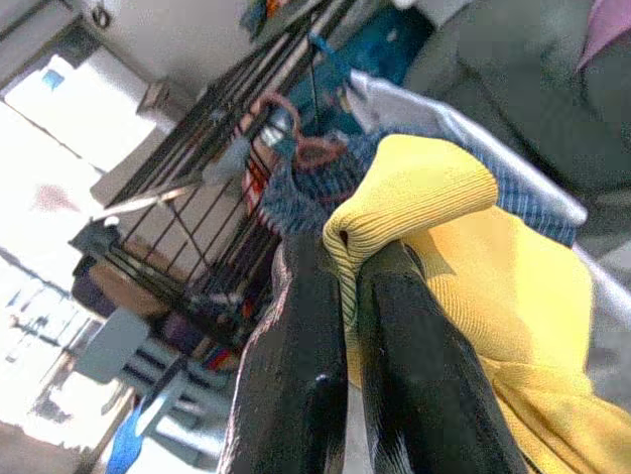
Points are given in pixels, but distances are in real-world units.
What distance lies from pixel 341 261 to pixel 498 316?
60mm

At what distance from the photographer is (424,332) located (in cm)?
6.3

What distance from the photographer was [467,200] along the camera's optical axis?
0.09 m

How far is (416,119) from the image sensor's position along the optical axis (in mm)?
579

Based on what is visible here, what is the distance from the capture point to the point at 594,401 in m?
0.10

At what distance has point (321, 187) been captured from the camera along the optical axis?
23.77 inches

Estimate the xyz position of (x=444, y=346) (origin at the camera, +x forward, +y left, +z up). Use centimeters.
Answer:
(6.2, -2.0, -1.7)

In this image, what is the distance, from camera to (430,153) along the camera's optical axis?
93 mm

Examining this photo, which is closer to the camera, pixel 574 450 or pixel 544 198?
pixel 574 450

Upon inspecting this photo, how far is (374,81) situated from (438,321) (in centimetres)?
57.4

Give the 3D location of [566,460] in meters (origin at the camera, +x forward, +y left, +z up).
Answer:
(0.091, -0.057, -0.050)

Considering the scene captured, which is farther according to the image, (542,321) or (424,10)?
(424,10)

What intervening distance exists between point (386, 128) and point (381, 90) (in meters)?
0.10

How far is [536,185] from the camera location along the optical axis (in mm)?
517

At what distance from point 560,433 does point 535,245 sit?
0.257 feet

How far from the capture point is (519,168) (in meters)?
0.51

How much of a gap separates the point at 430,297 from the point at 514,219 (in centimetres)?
10.2

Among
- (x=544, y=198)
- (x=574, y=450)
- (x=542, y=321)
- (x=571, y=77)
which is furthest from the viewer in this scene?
(x=571, y=77)

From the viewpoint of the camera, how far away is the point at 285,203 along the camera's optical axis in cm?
64.8

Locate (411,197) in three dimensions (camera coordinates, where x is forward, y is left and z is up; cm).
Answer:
(8.2, -1.9, 0.8)

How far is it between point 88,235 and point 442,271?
1.01 meters

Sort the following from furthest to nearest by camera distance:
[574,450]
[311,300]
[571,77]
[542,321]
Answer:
1. [571,77]
2. [542,321]
3. [574,450]
4. [311,300]

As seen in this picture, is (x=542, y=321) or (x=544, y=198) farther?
(x=544, y=198)
